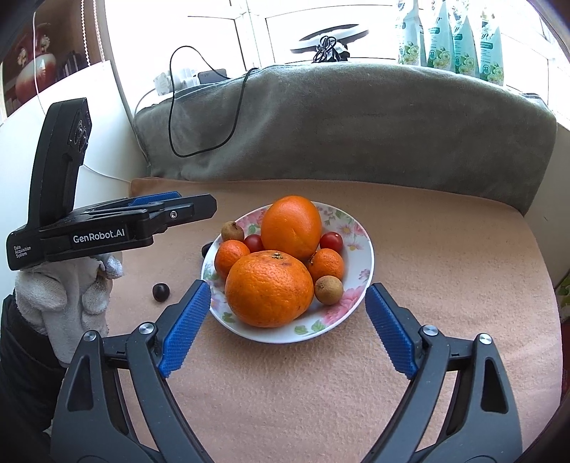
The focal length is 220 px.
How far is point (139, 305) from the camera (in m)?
0.228
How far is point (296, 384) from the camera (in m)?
0.143
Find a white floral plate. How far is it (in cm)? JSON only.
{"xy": [319, 319], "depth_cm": 16.8}
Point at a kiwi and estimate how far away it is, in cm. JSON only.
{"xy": [329, 290], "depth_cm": 16.9}
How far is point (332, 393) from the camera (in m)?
0.131
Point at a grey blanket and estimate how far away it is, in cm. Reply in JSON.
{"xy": [422, 127], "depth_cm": 21.9}
